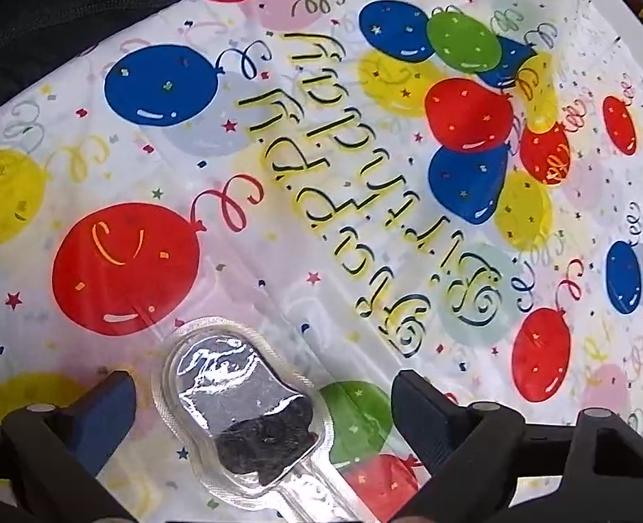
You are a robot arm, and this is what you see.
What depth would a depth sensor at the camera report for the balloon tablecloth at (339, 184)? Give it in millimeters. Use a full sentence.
From where the picture was taken, the balloon tablecloth at (339, 184) is about 207 mm away.

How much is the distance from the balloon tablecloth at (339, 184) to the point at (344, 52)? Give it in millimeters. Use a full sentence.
The point at (344, 52) lies at a distance from the balloon tablecloth at (339, 184) of about 69 mm.

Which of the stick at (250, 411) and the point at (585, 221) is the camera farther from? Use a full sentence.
Comparing the stick at (250, 411) with the point at (585, 221), the object at greater depth is the point at (585, 221).

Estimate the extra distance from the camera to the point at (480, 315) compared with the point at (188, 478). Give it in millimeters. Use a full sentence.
From the camera, the point at (480, 315) is more distant than the point at (188, 478) by 60 mm.

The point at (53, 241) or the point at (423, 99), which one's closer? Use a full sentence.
Between the point at (423, 99) and the point at (53, 241), the one that comes first in depth is the point at (53, 241).

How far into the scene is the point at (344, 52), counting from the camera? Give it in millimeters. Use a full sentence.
The estimated depth of the point at (344, 52) from the camera is 227 mm.

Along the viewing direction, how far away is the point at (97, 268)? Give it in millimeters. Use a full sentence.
Looking through the camera, the point at (97, 268) is about 164 mm away.

